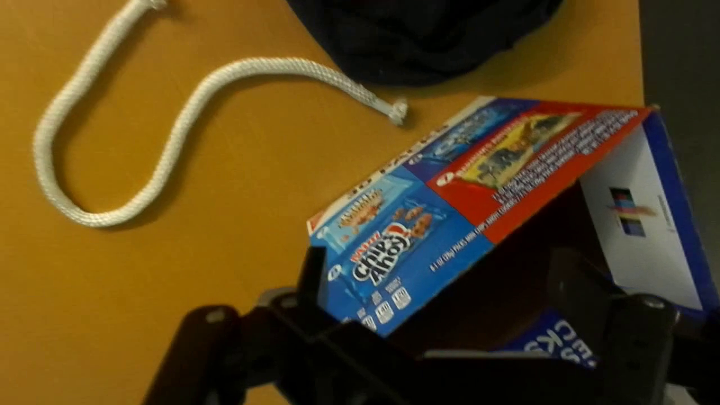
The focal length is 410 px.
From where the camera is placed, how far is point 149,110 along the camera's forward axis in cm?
39.5

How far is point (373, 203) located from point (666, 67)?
5.241 feet

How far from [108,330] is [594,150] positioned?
0.511m

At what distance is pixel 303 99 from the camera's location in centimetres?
41.2

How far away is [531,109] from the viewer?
0.341 metres

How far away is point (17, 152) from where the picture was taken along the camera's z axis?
39.1cm

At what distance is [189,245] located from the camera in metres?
0.448

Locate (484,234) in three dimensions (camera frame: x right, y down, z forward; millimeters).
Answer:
(77, 18, 257)

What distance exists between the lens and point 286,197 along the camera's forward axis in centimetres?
44.5

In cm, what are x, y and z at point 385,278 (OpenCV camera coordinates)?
(1.7, 5.1, 28.7)

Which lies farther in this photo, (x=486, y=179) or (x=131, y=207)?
(x=131, y=207)

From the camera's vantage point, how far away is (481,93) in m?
0.433

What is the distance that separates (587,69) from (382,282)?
13.34 inches

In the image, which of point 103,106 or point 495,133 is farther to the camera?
point 103,106

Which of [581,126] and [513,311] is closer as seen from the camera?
[581,126]

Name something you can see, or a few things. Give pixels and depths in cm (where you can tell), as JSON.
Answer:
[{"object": "black bag", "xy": [428, 45], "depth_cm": 38.9}, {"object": "white rope", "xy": [174, 145]}, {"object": "open blue box", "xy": [461, 203], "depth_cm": 29.2}, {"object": "tabletop", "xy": [253, 174], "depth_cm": 43.1}]

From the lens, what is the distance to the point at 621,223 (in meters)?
0.305

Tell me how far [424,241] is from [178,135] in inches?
10.37
